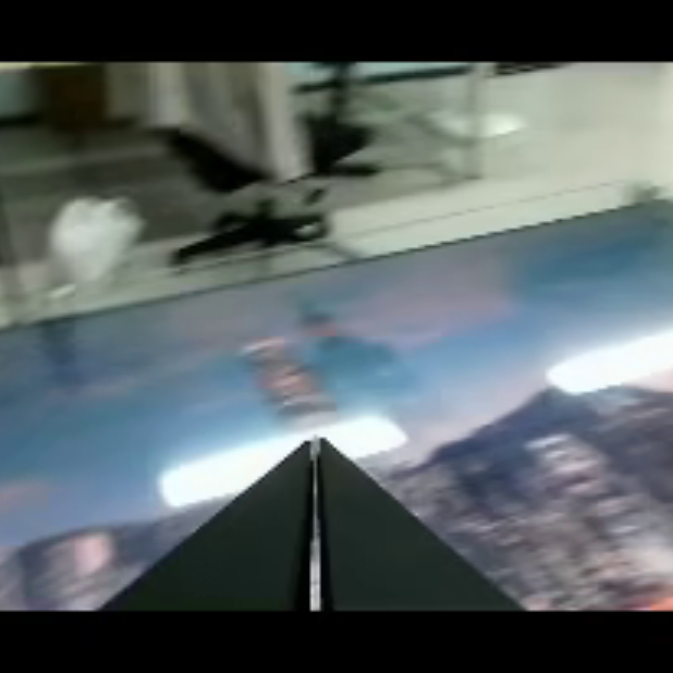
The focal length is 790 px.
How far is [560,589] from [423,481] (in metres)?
0.151

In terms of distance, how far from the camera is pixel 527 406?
0.798 m

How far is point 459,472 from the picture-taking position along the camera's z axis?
717 millimetres

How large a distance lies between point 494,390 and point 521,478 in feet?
0.429

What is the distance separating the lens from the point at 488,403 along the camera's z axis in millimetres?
801

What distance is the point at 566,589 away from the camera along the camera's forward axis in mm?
608

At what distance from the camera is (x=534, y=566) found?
24.70 inches

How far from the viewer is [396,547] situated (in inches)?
5.01

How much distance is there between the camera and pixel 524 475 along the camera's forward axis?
715 mm

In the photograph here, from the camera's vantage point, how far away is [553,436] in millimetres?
761

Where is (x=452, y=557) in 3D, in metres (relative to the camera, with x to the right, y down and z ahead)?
(0.019, 0.035, 0.126)

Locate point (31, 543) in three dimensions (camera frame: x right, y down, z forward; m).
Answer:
(-0.252, 0.172, 0.637)

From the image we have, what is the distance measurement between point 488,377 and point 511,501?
18.1 centimetres

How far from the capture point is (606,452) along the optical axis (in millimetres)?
743

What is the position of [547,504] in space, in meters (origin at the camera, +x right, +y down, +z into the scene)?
(0.183, 0.146, 0.685)

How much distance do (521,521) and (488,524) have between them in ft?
0.094

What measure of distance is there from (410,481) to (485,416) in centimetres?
12.4

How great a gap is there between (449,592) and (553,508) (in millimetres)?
603
